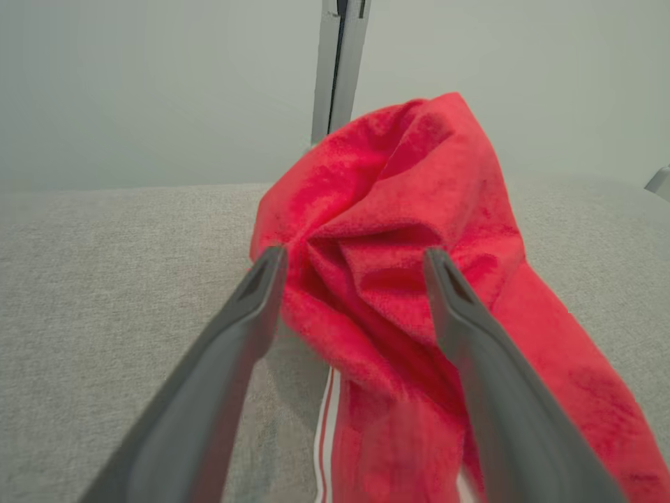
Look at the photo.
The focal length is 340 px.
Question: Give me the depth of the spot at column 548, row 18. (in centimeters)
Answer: 59.4

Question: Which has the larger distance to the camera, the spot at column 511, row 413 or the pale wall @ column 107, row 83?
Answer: pale wall @ column 107, row 83

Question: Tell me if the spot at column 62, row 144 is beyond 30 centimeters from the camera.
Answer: Yes.

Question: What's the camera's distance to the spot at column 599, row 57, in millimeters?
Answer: 662

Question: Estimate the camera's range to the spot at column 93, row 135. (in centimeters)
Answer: 56.0

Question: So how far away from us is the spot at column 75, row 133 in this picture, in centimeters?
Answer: 55.0

